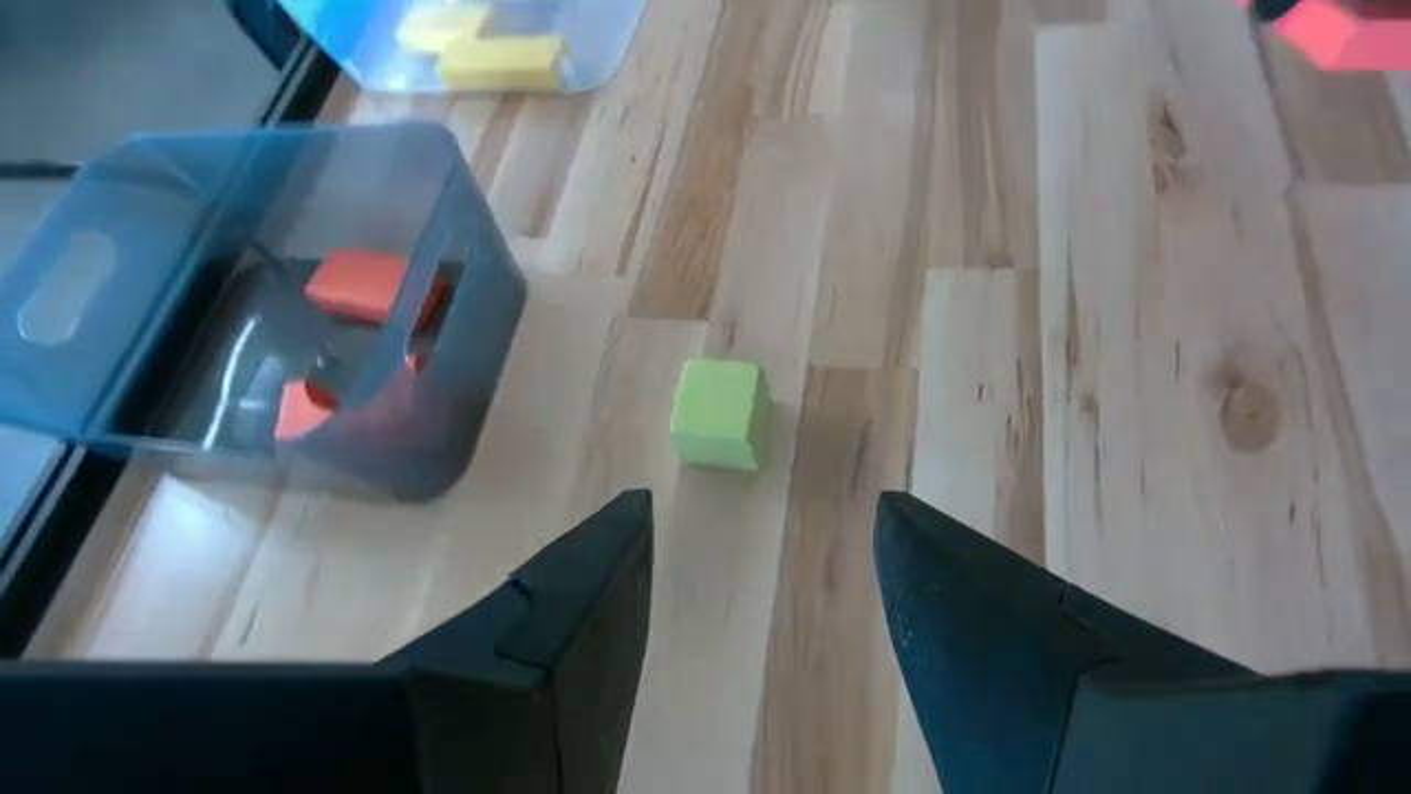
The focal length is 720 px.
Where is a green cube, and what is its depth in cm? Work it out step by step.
Position in the image: (719, 413)
Edges: (713, 467), (725, 359)
Apparent size = sqrt((725 - 713)^2 + (467 - 359)^2) = 109 px
Physical size: about 4.0 cm
Distance = focal length * physical size / apparent size = 720 * 4.0 / 109 = 26.4 cm
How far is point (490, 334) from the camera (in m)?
0.30
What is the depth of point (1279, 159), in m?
0.28
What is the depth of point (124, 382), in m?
0.33
